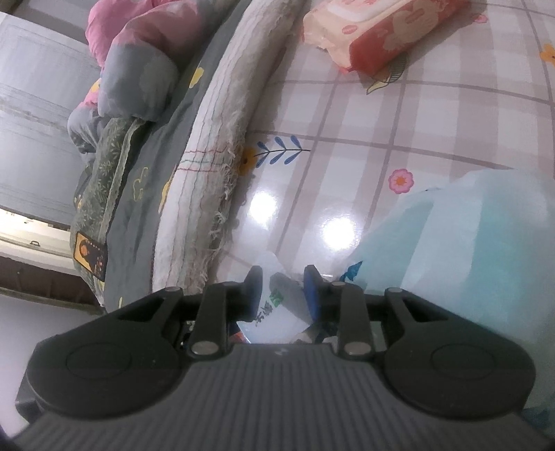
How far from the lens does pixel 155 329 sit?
2.36 inches

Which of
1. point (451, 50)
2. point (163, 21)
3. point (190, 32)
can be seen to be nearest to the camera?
point (451, 50)

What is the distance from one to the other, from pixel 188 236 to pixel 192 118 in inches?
6.74

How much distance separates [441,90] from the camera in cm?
17.8

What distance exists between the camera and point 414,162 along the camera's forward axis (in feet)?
0.61

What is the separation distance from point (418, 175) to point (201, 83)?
1.189ft

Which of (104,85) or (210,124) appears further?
(104,85)

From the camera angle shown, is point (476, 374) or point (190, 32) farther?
point (190, 32)

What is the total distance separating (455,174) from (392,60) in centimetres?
13.8

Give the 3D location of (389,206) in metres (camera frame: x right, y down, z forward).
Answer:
(0.084, -0.005, 0.191)

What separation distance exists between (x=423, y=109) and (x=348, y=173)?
9.0 centimetres

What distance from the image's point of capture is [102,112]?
0.42 metres

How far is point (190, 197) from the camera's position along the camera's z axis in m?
0.27

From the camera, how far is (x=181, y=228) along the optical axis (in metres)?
0.27

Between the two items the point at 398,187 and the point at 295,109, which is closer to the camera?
the point at 398,187

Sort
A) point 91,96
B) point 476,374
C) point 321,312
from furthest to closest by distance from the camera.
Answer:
point 91,96
point 321,312
point 476,374

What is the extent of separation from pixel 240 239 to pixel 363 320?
22.1 centimetres

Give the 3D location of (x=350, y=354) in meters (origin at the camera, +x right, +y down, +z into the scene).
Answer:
(0.017, 0.035, 0.056)

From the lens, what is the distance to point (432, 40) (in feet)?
0.61

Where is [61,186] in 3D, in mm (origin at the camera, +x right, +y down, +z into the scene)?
(-2134, -258, 1819)

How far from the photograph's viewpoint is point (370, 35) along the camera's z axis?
0.18 m

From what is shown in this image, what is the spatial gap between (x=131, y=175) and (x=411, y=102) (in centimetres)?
52.9

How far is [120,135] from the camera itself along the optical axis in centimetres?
49.6
